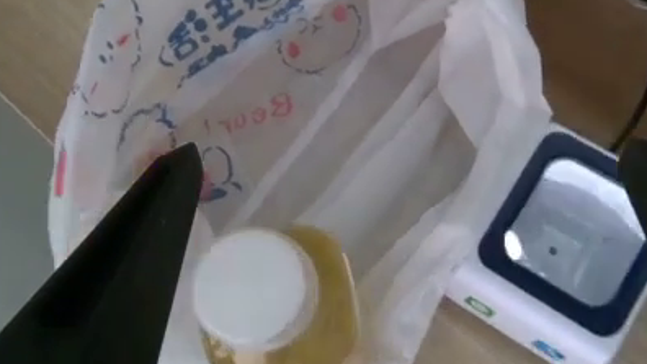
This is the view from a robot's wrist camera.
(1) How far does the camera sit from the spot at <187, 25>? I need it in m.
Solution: Roughly 0.343 meters.
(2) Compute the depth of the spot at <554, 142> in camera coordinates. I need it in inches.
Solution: Roughly 11.2 inches from the viewpoint.
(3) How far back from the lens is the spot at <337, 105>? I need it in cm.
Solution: I'd estimate 37.5 centimeters.
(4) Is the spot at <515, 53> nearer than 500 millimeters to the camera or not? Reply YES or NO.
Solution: YES
